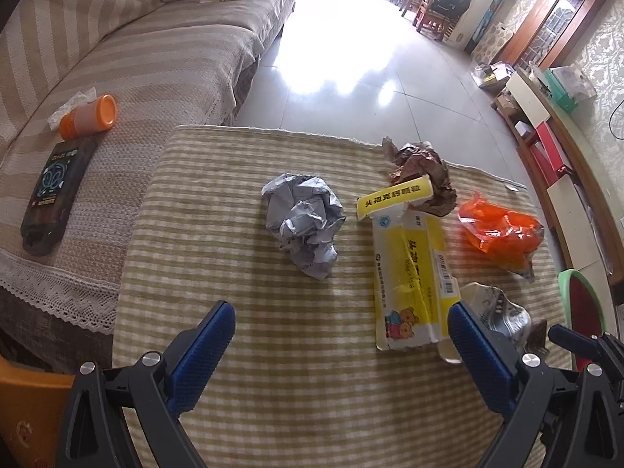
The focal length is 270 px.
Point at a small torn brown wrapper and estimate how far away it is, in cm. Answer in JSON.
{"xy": [417, 159], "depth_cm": 24.1}
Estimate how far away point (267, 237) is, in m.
0.220
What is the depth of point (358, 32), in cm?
161.5
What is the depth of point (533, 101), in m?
1.157
